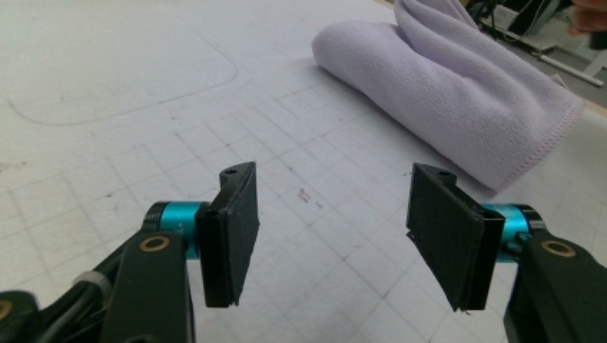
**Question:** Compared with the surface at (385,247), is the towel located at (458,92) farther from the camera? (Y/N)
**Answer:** Y

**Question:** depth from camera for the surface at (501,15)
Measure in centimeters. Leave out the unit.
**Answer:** 275.8

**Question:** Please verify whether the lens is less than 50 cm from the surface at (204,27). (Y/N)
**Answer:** Y

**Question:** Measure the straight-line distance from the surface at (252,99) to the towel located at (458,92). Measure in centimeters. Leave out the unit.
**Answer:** 14.3

